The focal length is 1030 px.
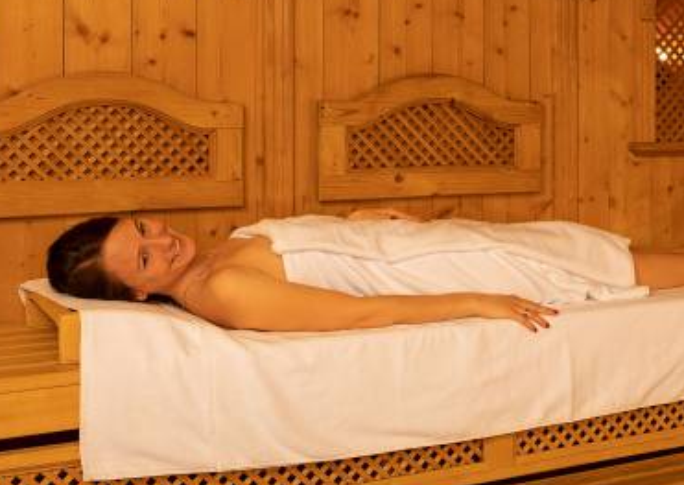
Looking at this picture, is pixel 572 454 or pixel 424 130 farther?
pixel 424 130

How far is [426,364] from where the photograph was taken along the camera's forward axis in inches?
99.2

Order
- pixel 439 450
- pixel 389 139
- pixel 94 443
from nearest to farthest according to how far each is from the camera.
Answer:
pixel 94 443
pixel 439 450
pixel 389 139

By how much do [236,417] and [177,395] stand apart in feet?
0.48

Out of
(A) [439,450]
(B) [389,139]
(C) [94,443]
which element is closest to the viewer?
(C) [94,443]

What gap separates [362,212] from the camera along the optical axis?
11.1 ft

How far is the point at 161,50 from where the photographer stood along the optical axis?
3.28m

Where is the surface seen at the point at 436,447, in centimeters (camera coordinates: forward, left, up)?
(264, -23, -51)

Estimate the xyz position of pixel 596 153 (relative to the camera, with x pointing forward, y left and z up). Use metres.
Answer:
(4.15, -1.01, 0.35)

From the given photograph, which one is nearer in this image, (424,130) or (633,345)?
(633,345)

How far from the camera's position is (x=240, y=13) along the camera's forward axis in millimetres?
3403

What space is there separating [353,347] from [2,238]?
128 cm

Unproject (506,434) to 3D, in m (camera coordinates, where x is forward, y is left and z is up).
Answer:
(2.68, -0.41, -0.49)

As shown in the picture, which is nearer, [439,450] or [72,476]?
[72,476]

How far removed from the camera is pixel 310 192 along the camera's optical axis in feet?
11.7

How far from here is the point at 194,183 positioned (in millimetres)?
3337

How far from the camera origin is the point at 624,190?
423 centimetres

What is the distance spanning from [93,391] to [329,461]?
614mm

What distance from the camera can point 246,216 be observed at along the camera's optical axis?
11.3 ft

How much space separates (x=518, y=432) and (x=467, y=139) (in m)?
1.45

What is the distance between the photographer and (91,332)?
86.9 inches

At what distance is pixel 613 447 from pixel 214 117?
1.57 metres

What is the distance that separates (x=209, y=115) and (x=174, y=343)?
126cm
